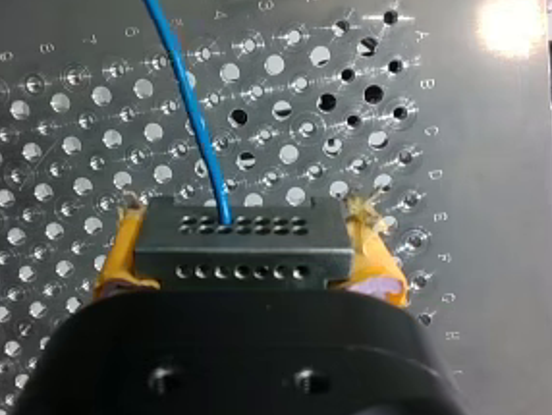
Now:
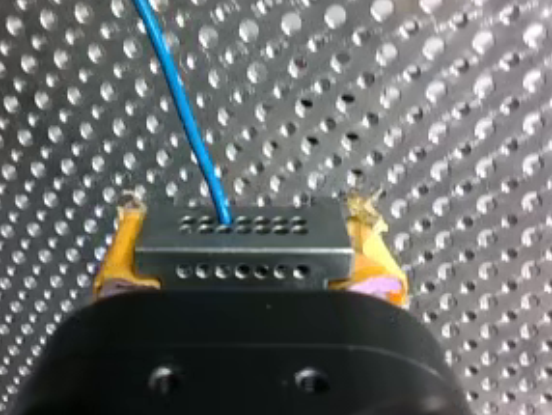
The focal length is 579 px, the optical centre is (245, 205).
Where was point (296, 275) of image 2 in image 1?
moved
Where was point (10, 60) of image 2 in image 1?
out of view
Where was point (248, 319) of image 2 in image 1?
on the gripper
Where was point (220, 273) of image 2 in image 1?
moved
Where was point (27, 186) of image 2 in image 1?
out of view
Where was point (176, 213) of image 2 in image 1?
on the gripper
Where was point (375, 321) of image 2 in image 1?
on the gripper
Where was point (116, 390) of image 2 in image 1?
on the gripper
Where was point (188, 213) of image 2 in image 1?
on the gripper
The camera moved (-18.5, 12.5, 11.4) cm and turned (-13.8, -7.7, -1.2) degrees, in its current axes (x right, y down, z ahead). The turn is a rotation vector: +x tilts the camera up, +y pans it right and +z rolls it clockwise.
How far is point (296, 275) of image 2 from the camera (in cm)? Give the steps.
Match in image 1: it moved, so can't triangulate
Depth ≈ 11.1 cm
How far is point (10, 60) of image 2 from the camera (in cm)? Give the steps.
Match in image 1: out of view, so can't triangulate
Depth ≈ 30.8 cm
